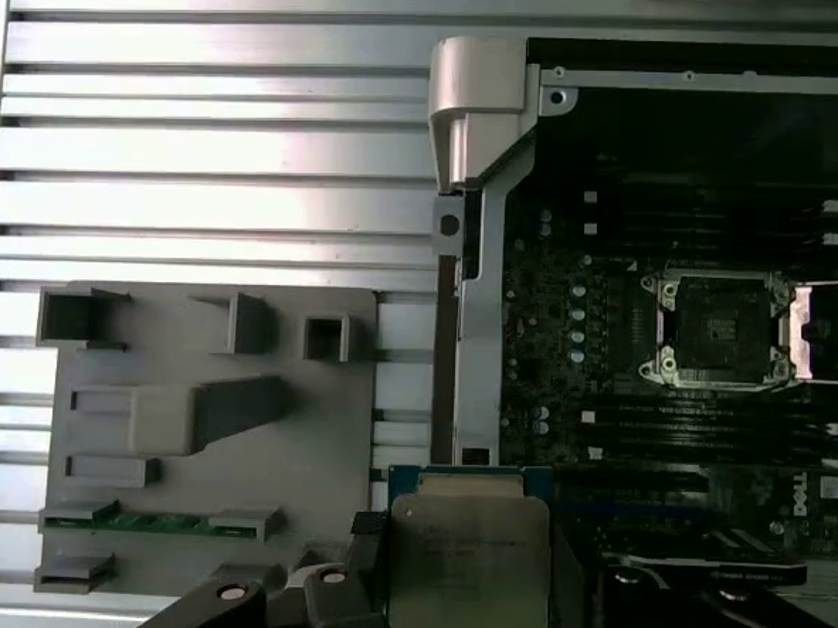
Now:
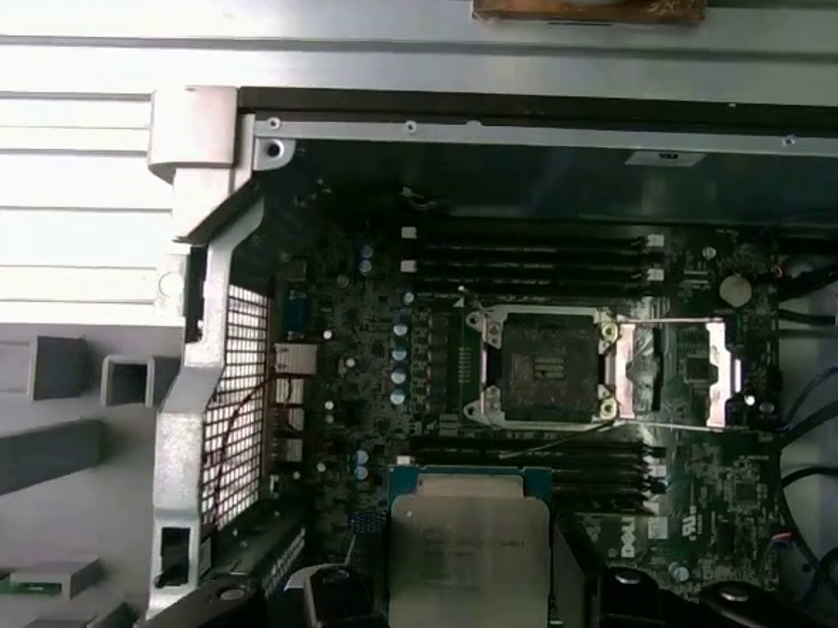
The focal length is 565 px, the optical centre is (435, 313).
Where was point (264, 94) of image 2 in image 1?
[552, 44]
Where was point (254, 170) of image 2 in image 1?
[539, 116]
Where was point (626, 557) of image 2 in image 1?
[798, 516]
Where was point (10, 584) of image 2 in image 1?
[207, 528]
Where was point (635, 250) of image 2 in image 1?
[808, 216]
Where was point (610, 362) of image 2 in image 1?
[783, 324]
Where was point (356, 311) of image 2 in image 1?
[532, 273]
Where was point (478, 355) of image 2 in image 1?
[652, 316]
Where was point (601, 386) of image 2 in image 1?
[774, 348]
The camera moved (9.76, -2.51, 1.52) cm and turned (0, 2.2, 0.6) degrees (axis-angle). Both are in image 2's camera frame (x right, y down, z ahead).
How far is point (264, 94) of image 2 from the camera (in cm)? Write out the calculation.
In image 1: (552, 44)
Lens distortion: small
With the camera's turn undone = (552, 44) rotated by (0, -2.2, -0.6) degrees = (527, 45)
Disparity in x = 527 - 264 = 263 px
Pixels from centre = 527 - 435 = 92 px
Depth = (focal length * move right - pixels from centre * move ahead) / disparity = (565 * 9.76 - 92 * 1.52) / 263 = (5514.4 - 139.84) / 263 = 5374.56 / 263 = 20.4 cm
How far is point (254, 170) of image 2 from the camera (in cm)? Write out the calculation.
In image 1: (539, 116)
Lens distortion: small
With the camera's turn undone = (539, 116) rotated by (0, -2.2, -0.6) degrees = (515, 116)
Disparity in x = 515 - 254 = 261 px
Pixels from centre = 515 - 435 = 80 px
Depth = (focal length * move right - pixels from centre * move ahead) / disparity = (565 * 9.76 - 80 * 1.52) / 261 = (5514.4 - 121.6) / 261 = 5392.8 / 261 = 20.7 cm
